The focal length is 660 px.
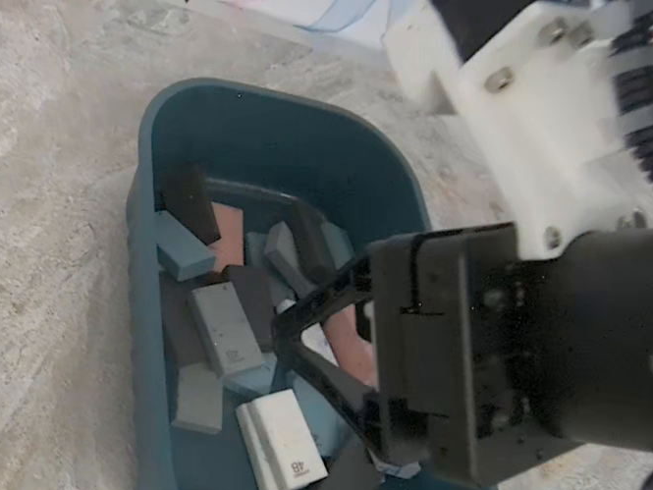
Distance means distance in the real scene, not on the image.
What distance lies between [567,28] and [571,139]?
2.9cm

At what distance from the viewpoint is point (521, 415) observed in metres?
0.209

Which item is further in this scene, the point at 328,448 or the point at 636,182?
the point at 328,448

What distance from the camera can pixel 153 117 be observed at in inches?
12.71

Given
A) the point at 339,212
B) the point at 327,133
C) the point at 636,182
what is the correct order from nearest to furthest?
the point at 636,182 → the point at 327,133 → the point at 339,212

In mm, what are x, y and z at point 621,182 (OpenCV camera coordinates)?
(79, -15, 228)

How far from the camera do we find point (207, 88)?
35.6cm

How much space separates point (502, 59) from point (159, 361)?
15.2 cm

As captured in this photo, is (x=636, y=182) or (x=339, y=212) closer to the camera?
(x=636, y=182)

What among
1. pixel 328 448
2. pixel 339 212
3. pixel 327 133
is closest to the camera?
pixel 328 448

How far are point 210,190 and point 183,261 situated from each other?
79mm

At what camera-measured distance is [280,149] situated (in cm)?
40.8

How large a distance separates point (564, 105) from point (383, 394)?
0.313 ft

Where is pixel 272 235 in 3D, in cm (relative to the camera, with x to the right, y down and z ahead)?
(-3.4, -0.4, 38.9)

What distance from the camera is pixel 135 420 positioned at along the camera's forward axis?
30.7 cm

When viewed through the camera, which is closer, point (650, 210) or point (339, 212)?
point (650, 210)

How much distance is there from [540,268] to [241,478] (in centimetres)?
17.8

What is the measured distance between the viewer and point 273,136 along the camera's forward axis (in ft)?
1.306

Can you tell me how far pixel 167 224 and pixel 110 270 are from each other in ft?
0.127

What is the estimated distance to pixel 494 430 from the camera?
0.199m

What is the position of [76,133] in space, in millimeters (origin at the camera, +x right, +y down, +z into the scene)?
(-147, -63, 374)

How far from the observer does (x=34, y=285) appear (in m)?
0.313

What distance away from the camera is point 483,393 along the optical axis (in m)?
0.197
